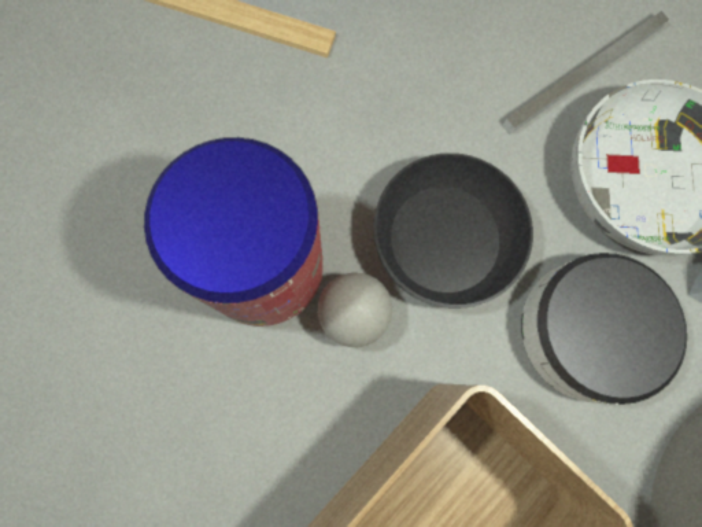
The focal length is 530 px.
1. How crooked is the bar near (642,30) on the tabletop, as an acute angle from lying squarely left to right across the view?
36°.
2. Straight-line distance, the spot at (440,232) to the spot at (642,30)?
20.0 cm.
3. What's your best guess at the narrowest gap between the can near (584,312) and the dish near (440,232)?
1.5 cm.
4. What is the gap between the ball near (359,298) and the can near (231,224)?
0.5 cm.
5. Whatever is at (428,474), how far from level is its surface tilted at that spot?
0°.
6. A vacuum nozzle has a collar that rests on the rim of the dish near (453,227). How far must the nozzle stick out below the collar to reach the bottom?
2.4 cm.
